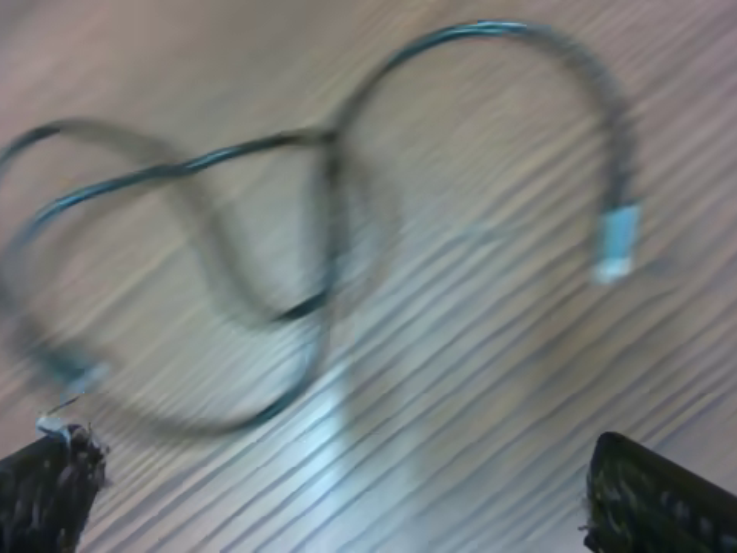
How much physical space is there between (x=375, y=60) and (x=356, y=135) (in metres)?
0.035

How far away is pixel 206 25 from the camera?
241 mm

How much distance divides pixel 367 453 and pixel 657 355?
12.0 cm

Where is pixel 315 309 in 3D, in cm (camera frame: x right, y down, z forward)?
(-2.3, 1.4, 21.8)

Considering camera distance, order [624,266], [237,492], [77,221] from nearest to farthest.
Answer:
[624,266] → [237,492] → [77,221]

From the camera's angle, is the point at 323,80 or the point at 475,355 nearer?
the point at 475,355

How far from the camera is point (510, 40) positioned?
0.212m

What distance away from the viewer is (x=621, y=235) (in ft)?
0.648

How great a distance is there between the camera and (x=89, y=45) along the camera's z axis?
252 mm

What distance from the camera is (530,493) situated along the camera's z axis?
19.6 centimetres

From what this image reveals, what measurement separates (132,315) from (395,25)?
182 millimetres

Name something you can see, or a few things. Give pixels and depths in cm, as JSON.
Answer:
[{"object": "wooden table", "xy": [723, 139], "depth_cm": 19.4}]

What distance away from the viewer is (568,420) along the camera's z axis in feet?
0.641

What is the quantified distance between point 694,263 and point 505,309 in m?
0.072

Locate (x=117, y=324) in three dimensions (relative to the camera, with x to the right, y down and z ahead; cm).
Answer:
(-12.1, 2.3, 23.5)

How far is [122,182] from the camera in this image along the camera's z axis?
0.242m

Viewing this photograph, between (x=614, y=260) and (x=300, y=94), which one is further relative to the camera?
(x=300, y=94)

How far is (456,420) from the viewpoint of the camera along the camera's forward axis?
0.203 m
